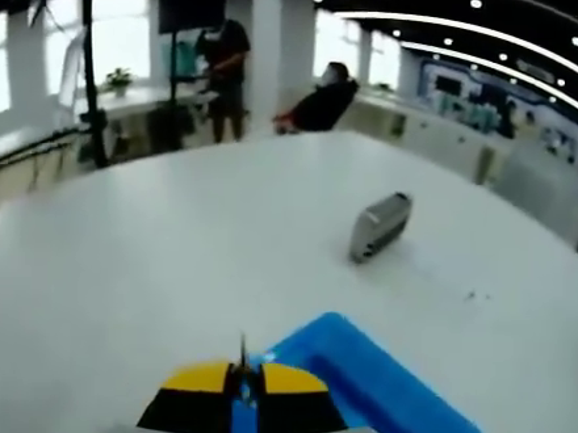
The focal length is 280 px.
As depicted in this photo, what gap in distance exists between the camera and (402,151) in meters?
0.912

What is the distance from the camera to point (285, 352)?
0.183 m

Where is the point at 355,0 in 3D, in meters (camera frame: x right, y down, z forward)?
(1.280, -3.544, 3.506)

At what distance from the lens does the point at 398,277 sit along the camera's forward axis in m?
0.337

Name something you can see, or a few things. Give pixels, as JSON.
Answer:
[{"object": "tweezers", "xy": [242, 353]}]

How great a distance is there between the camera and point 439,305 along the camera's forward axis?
0.980ft

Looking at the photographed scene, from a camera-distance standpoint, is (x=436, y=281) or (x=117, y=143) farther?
(x=117, y=143)

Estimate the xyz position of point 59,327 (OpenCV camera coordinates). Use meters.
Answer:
(-0.226, 0.114, 0.193)

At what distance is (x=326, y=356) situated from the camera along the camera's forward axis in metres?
0.211

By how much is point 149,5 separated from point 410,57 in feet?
16.919

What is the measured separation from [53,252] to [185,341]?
0.251 metres

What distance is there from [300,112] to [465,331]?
67.64 inches

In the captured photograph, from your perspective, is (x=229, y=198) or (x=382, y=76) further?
(x=382, y=76)

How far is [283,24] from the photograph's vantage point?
3.067 meters

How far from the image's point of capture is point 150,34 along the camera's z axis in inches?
111.67

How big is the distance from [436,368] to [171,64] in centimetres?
169.3

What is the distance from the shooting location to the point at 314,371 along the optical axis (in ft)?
0.686

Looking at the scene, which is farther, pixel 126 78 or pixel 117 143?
pixel 126 78
